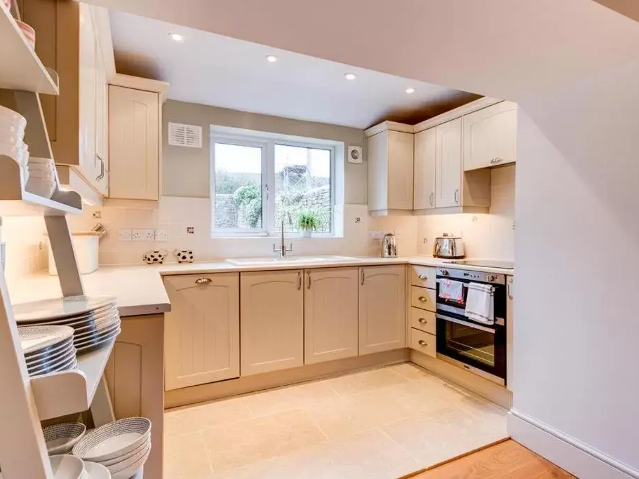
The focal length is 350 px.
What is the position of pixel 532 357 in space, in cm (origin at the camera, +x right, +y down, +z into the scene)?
(115, 64, 192)

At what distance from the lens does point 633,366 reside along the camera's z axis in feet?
4.93

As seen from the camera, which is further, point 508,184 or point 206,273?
point 508,184

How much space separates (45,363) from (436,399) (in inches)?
97.9

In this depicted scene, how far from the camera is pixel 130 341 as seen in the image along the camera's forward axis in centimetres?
123

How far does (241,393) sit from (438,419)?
1.39 m

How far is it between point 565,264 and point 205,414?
7.51ft

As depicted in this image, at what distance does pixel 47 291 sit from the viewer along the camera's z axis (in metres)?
1.44

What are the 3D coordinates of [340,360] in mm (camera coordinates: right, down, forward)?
(177, 1023, 2980)

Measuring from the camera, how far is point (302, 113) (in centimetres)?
324

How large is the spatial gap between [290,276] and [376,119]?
1.86 metres

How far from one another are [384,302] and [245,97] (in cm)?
208

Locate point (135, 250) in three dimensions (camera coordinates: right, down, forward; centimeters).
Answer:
(-144, 9, 276)

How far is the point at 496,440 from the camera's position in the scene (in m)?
1.99

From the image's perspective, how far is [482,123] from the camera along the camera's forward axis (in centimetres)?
281

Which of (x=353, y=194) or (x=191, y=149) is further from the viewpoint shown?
(x=353, y=194)

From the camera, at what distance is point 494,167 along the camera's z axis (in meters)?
2.98

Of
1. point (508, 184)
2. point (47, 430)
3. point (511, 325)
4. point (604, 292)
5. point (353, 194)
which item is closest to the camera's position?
point (47, 430)

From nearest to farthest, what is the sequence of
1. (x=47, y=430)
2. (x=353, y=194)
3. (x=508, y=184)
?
(x=47, y=430)
(x=508, y=184)
(x=353, y=194)

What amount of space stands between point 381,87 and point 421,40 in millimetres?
1547

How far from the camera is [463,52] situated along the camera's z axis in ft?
4.45

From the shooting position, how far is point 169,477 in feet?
5.58

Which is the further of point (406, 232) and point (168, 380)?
point (406, 232)
